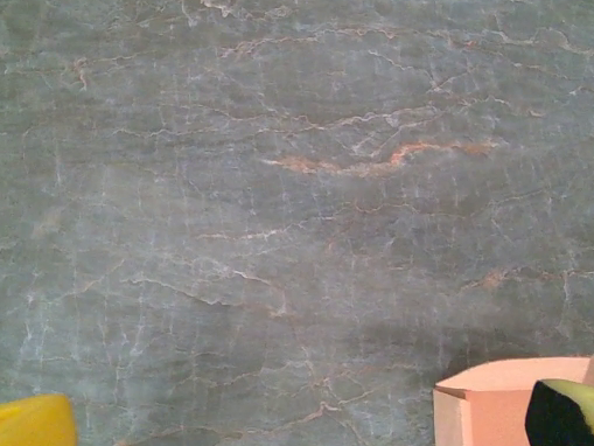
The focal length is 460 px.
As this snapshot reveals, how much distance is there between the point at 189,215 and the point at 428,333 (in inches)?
7.17

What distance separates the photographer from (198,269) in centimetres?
29.6

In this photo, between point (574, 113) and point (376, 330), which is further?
point (574, 113)

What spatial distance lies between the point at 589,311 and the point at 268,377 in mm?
247

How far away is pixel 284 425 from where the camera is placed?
0.287 metres

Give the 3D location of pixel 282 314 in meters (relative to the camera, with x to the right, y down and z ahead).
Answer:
(-0.009, 0.060, 0.301)

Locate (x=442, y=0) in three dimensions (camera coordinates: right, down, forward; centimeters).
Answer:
(11.7, -17.9, 37.2)

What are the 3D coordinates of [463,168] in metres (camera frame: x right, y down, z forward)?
(0.125, -0.041, 0.347)

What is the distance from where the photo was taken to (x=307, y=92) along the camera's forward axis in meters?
0.334

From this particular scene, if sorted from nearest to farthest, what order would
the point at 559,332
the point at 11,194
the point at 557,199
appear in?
the point at 11,194
the point at 559,332
the point at 557,199

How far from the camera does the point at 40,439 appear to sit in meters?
0.080

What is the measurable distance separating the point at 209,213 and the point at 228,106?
0.251 ft

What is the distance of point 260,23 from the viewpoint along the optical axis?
33.8cm

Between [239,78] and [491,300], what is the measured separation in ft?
0.789

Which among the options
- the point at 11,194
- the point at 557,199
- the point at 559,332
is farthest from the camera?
the point at 557,199

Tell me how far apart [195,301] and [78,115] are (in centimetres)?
14.5

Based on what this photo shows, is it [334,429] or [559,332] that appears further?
[559,332]

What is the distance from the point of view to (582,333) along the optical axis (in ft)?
1.114

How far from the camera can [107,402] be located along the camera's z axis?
27.1 centimetres

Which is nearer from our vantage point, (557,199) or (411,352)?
(411,352)

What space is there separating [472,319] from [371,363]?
3.20 inches

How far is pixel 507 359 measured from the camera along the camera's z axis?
32.4 cm

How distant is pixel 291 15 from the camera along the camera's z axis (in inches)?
13.53
